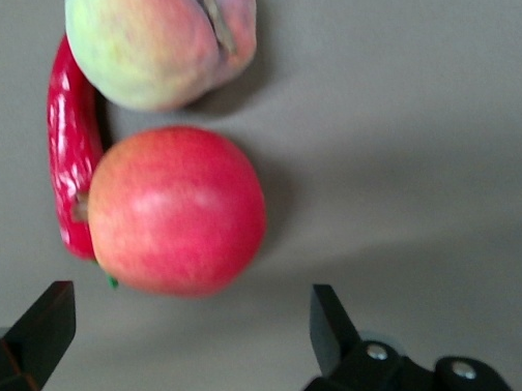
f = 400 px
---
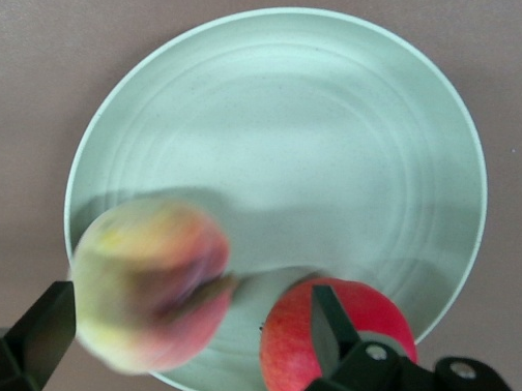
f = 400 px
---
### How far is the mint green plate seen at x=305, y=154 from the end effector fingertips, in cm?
10.4 cm

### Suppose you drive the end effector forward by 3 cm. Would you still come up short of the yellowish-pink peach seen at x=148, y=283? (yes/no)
No

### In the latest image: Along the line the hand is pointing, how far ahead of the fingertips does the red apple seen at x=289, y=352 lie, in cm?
2.7 cm

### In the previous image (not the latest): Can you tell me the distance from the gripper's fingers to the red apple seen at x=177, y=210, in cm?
4.2 cm

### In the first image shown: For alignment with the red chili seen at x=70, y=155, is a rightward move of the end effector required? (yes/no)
No

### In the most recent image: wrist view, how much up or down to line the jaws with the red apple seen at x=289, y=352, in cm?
Down: 4.6 cm

